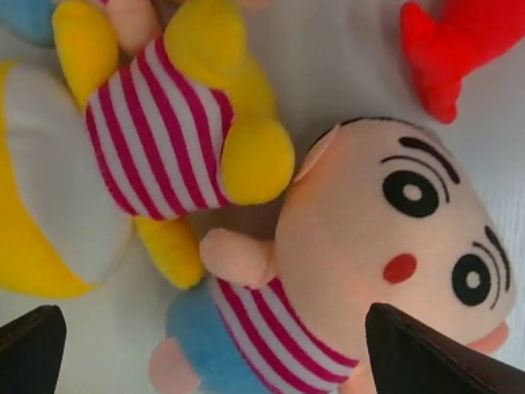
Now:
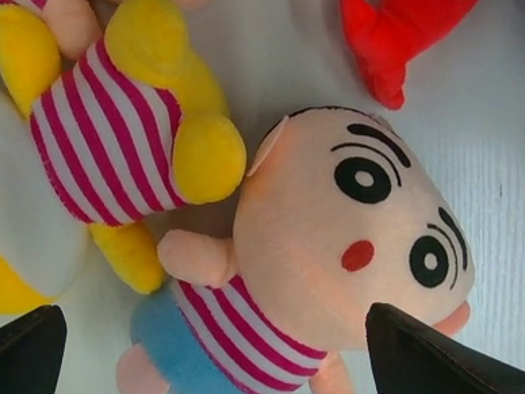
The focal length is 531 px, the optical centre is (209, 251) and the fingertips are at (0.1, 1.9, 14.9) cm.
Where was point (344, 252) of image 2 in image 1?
[387, 264]
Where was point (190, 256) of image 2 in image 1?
[230, 256]
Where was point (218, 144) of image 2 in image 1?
[268, 147]
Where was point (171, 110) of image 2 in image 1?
[223, 111]
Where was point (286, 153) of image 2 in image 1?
[334, 161]
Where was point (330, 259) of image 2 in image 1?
[372, 269]
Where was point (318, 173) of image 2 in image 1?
[366, 184]
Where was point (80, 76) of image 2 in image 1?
[137, 72]
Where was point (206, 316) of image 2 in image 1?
[242, 315]
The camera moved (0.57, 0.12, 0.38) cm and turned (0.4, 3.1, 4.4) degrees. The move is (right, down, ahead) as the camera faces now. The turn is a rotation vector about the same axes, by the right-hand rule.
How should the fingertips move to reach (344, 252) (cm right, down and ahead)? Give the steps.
Match in image 1: (387, 264)
Lens distortion: small
Corrected for the turn = (387, 264) rotated by (-0.4, -3.1, -4.4) degrees = (356, 255)
Shift in x = 356 − 344 = 12 px
Pixels from centre = 356 − 209 = 147 px
Depth = (focal length × move right − pixels from centre × move ahead) ÷ shift = (531 × 0.57 − 147 × 0.38) ÷ 12 = (302.67 − 55.86) ÷ 12 = 246.81 ÷ 12 = 20.6 cm
Right of the camera = (x − centre x) × depth ÷ focal length = (344 − 209) × 20.6 ÷ 531 = 5.2 cm
Down from the camera = (y − centre y) × depth ÷ focal length = (252 − 251) × 20.6 ÷ 531 = 0.0 cm
Offset = (right, down, depth) − fingertips = (5.2, 0.0, 20.6) − (0.1, 1.9, 14.9) = (5.1, -1.9, 5.7) cm
Between the fingers? no
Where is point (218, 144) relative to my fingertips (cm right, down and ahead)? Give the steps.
Match in image 1: (268, 147)
Lens distortion: small
Corrected for the turn = (268, 147) rotated by (-0.4, -3.1, -4.4) degrees = (231, 148)
Shift in x = 231 − 218 = 13 px
Pixels from centre = 231 − 209 = 22 px
Depth = (focal length × move right − pixels from centre × move ahead) ÷ shift = (531 × 0.57 − 22 × 0.38) ÷ 13 = (302.67 − 8.36) ÷ 13 = 294.31 ÷ 13 = 22.6 cm
Right of the camera = (x − centre x) × depth ÷ focal length = (218 − 209) × 22.6 ÷ 531 = 0.4 cm
Down from the camera = (y − centre y) × depth ÷ focal length = (144 − 251) × 22.6 ÷ 531 = -4.6 cm
Offset = (right, down, depth) − fingertips = (0.4, -4.6, 22.6) − (0.1, 1.9, 14.9) = (0.3, -6.5, 7.7) cm
Between the fingers? no
